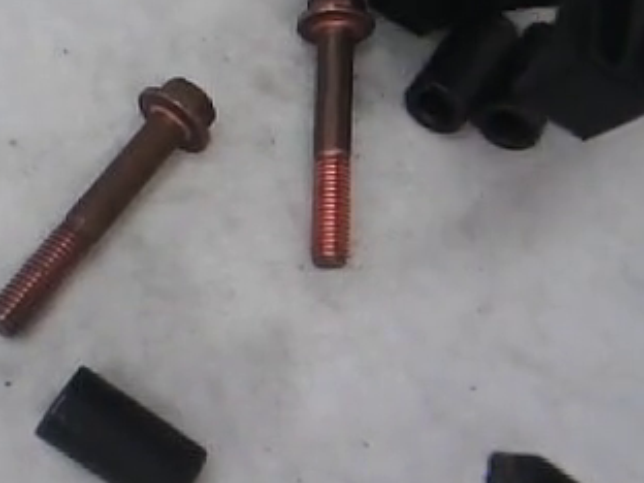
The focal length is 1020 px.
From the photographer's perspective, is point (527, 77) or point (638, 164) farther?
point (638, 164)

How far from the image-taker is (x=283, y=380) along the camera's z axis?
0.240 m

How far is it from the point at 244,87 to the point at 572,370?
0.113 m

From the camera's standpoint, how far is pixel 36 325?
0.220 meters

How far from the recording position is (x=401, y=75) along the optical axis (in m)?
0.283

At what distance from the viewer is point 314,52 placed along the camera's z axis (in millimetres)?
274

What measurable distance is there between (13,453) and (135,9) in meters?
0.115

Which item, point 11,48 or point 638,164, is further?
point 638,164

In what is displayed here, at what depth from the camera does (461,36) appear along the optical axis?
27.6 cm

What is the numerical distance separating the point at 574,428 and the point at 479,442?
0.028 metres

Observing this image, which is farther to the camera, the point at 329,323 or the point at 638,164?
the point at 638,164

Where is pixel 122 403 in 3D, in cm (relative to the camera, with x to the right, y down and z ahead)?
(-4.2, 3.4, 21.0)

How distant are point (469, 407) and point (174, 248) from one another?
0.084 m

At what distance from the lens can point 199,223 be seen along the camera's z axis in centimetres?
24.4

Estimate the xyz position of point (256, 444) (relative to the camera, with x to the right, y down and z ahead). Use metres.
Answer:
(-0.015, 0.047, 0.232)

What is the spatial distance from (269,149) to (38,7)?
6.7 centimetres

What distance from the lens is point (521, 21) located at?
29.7 centimetres

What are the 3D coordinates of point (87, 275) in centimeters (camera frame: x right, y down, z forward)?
(-5.3, 0.8, 22.9)

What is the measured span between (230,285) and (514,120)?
9.6 cm

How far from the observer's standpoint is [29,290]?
0.705ft

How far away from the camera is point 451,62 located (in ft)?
0.891
